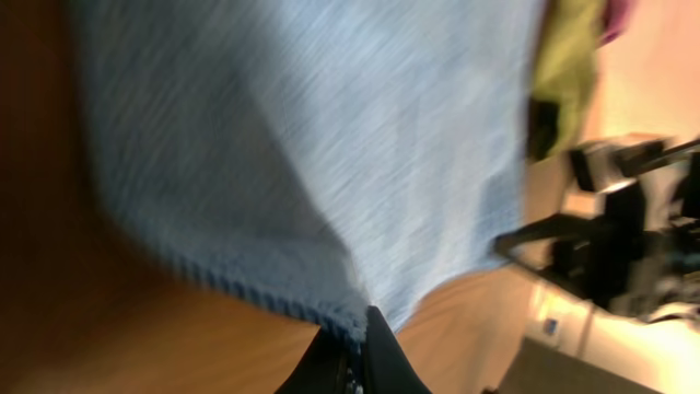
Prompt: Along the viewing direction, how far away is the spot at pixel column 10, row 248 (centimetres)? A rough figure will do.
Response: It's 7 centimetres away.

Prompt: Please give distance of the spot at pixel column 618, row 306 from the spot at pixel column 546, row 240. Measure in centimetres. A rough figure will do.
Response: ~7 centimetres

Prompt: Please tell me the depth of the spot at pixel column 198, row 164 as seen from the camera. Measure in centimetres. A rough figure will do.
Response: Maybe 9 centimetres.

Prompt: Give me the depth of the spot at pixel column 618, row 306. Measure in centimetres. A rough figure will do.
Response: I'd estimate 25 centimetres.

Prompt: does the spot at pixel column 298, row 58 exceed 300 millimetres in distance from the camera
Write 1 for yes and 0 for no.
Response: 0

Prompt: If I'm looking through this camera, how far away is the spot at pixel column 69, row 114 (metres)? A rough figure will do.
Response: 0.07 metres, roughly.

